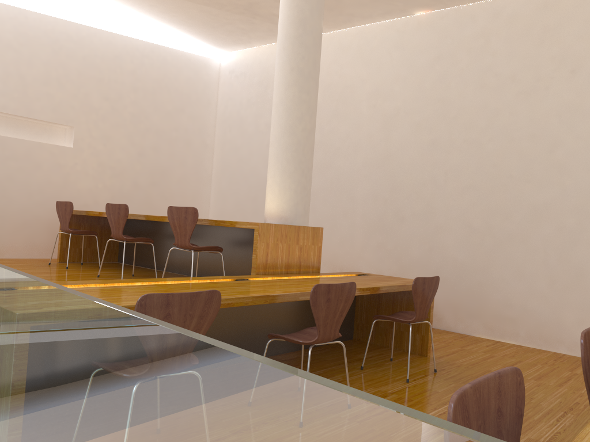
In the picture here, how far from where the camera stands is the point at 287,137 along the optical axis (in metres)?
4.68

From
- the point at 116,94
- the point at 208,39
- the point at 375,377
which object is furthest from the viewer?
the point at 208,39

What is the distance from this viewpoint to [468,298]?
17.2 ft

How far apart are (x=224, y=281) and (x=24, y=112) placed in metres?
4.20

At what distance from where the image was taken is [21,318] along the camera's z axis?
4.84 ft

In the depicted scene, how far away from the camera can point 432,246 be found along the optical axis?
5.53m

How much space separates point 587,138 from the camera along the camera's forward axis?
15.1 feet

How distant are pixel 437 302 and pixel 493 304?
59 cm

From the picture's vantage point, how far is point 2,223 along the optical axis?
5777 millimetres

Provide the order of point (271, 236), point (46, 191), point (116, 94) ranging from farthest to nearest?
point (116, 94) → point (46, 191) → point (271, 236)

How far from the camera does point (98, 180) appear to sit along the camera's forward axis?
6.61 meters

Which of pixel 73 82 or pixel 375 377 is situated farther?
pixel 73 82

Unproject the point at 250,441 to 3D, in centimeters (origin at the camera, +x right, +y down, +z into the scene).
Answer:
(-6, 32, 74)

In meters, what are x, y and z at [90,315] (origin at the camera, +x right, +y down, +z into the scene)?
(-0.46, 0.21, 1.14)

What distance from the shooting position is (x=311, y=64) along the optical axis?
4.73 meters

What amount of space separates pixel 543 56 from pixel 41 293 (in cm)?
500

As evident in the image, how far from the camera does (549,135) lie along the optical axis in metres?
4.82

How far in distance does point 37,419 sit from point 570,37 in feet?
17.1

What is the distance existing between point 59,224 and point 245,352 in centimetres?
616

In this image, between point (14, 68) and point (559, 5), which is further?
point (14, 68)

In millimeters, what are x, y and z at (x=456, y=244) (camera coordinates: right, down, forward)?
(1693, 251, 5354)

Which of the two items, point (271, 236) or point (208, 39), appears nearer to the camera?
point (271, 236)

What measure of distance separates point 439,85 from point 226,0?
105 inches
